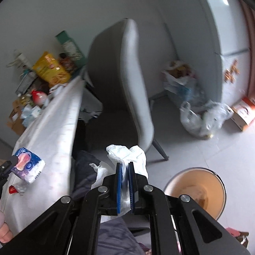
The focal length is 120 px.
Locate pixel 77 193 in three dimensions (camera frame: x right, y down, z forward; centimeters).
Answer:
(-15.1, 19.8, 30.4)

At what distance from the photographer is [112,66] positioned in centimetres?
50.5

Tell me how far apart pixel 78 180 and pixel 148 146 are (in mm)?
341

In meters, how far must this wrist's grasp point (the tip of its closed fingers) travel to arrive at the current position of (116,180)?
0.040

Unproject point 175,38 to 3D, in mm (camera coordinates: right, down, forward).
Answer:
(396, -742, 734)

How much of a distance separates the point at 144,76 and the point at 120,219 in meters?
1.088

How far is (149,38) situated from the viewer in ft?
2.581

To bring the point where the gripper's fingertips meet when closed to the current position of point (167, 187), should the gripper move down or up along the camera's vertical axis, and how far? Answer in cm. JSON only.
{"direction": "down", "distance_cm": 16.9}

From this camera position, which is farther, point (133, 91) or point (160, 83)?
point (160, 83)

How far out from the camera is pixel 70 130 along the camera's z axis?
0.987ft

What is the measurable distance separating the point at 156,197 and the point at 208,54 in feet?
2.730

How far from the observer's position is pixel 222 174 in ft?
1.905

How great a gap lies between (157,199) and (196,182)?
21.57 inches

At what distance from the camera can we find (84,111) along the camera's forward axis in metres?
1.162

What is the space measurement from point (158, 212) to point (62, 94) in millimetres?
551

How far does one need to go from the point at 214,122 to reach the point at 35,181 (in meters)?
0.952

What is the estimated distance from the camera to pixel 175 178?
0.386m

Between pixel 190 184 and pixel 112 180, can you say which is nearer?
pixel 112 180

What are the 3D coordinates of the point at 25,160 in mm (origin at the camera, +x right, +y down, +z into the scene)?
(-184, 57, 154)

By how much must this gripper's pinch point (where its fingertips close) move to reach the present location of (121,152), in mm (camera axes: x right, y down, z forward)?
(-3, -16, 8)

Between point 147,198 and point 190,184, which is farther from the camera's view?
point 190,184

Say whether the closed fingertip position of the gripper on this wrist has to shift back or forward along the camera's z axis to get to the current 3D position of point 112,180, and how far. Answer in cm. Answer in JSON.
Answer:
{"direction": "back", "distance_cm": 3.7}

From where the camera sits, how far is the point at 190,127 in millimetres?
801

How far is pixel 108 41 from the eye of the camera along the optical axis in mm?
438

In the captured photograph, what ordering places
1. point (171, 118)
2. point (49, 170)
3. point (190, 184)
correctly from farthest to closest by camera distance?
point (171, 118) → point (190, 184) → point (49, 170)

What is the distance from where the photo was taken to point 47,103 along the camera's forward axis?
555 mm

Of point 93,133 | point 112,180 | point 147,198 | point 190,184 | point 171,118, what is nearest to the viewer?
point 147,198
